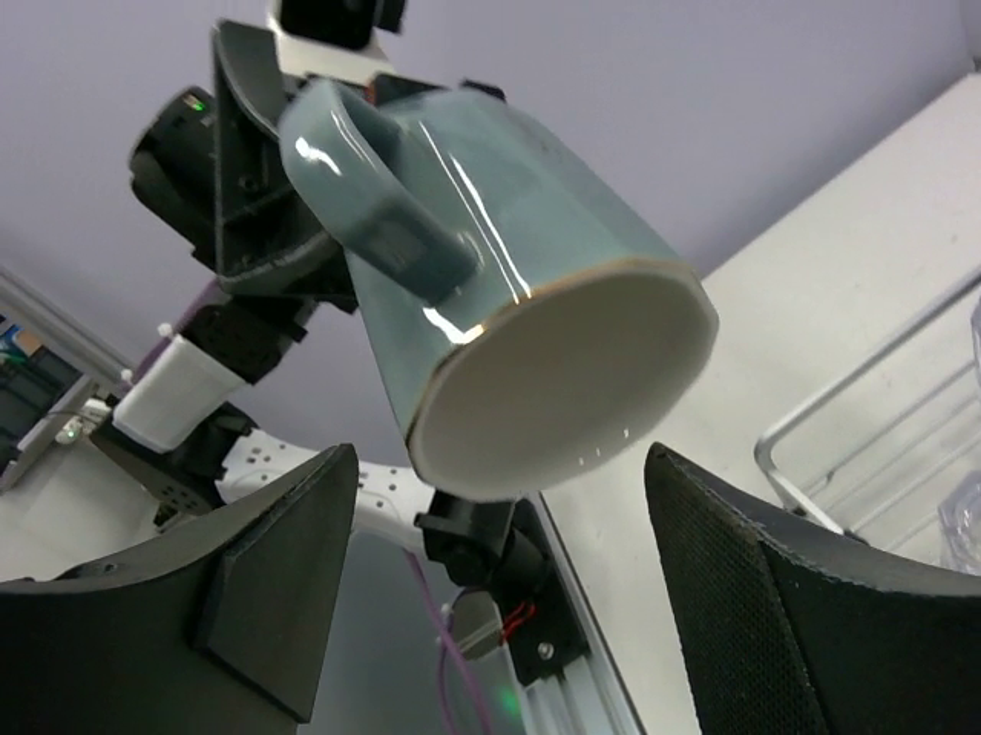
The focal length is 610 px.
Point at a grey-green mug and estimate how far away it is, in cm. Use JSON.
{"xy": [540, 328], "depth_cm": 11.5}
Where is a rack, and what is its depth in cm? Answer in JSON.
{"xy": [863, 460], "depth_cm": 47.4}
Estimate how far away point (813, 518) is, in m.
0.397
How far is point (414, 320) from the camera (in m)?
0.121
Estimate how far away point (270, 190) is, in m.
0.213
